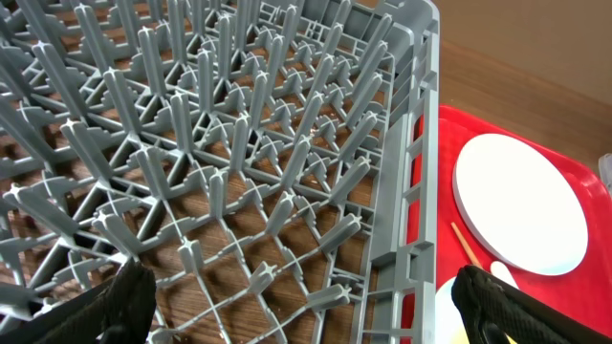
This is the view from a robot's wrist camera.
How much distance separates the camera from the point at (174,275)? 26.1 centimeters.
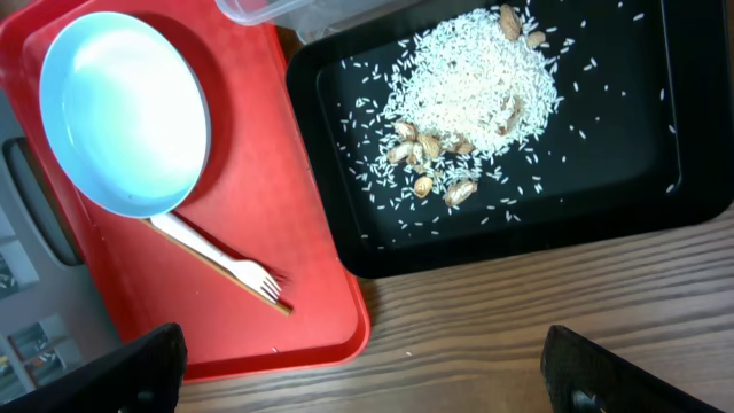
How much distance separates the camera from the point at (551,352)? 9.1 centimeters.
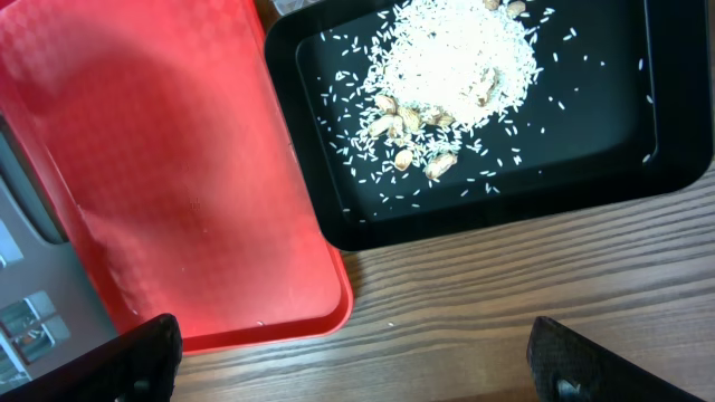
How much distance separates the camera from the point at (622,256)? 29.2 centimeters.
